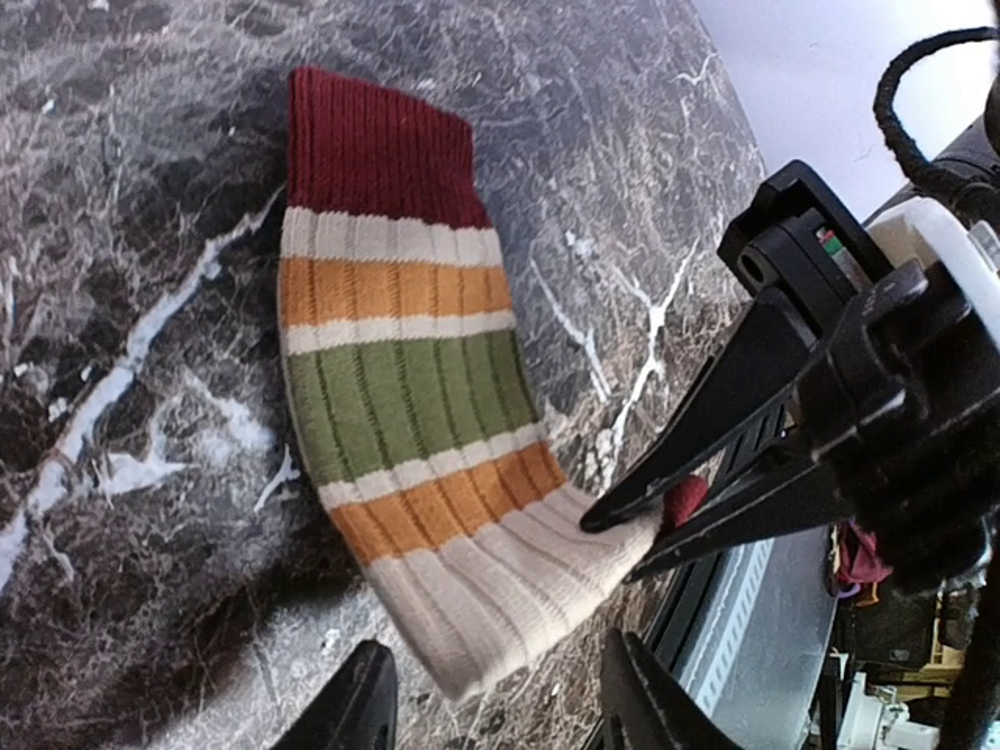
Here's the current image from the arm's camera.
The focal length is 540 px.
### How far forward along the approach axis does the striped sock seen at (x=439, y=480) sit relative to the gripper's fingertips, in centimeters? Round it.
5

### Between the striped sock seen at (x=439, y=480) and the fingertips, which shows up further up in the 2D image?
the striped sock seen at (x=439, y=480)

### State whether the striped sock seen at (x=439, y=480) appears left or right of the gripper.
left

